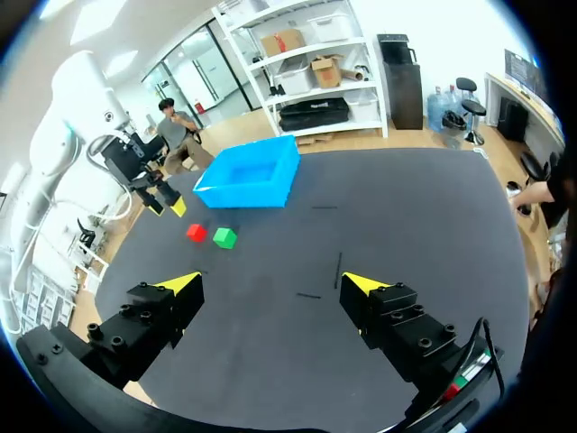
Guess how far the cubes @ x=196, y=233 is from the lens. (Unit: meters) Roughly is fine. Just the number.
0.40
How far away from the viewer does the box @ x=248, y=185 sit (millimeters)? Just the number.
356
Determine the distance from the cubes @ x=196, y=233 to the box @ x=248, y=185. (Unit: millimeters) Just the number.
167
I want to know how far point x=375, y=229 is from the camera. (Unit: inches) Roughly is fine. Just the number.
11
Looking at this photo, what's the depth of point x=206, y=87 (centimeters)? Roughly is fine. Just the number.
323
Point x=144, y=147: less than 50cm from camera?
yes
